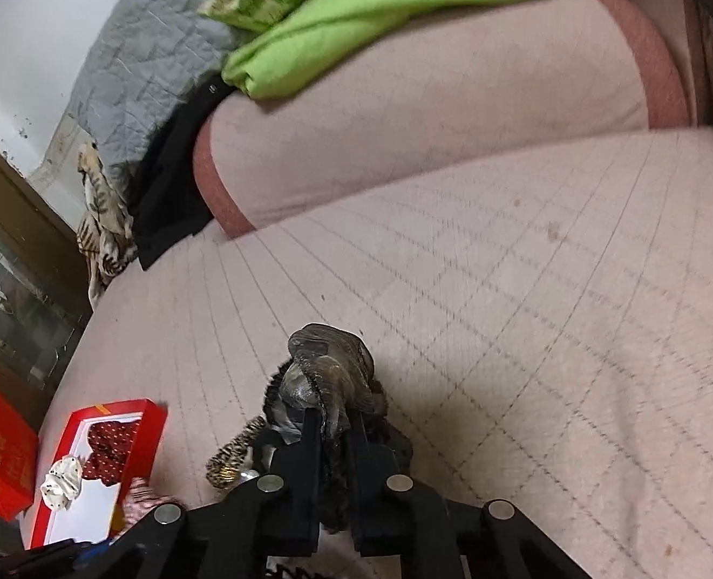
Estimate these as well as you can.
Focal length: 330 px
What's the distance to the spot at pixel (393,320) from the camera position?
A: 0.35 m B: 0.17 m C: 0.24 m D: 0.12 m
C
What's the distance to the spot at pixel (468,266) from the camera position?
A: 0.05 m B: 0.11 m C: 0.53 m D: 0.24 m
D
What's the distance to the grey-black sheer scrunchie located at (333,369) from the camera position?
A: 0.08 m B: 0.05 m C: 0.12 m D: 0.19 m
C
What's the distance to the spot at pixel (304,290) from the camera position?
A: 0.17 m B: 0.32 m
B
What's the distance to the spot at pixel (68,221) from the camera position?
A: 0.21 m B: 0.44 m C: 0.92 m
C
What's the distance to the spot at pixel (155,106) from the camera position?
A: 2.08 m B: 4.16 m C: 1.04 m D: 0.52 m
D
